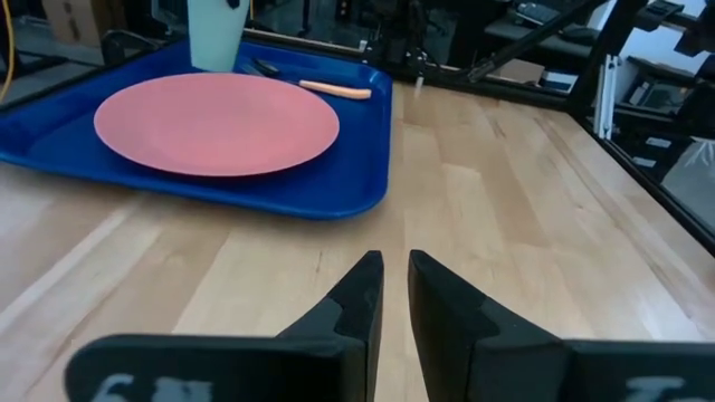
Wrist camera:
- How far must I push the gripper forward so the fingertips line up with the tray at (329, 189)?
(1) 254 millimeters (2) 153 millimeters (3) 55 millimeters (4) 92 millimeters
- 1
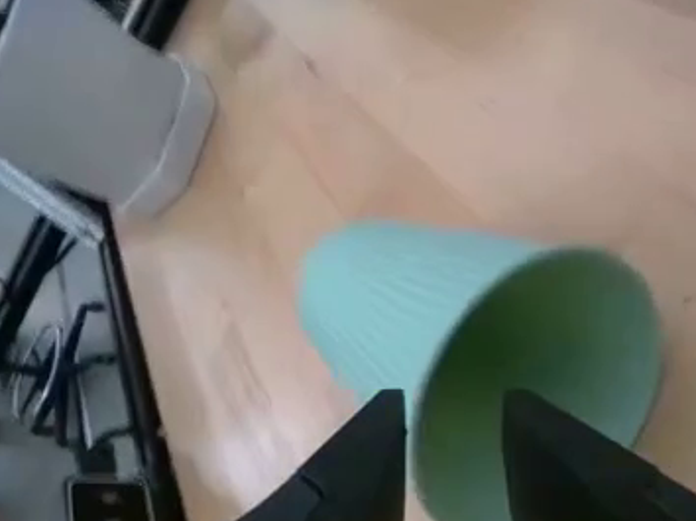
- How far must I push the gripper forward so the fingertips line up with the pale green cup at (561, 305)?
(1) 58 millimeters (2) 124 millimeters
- 1
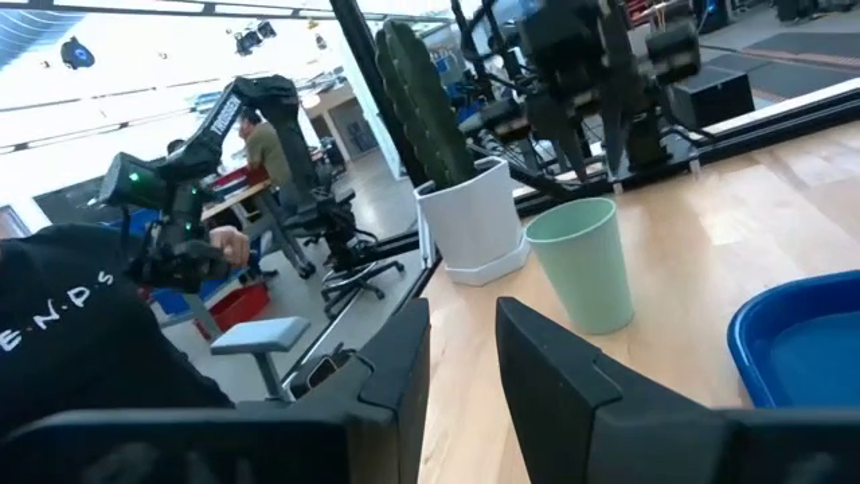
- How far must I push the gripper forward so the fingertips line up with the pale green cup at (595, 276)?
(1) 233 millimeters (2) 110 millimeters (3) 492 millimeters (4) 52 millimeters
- 1
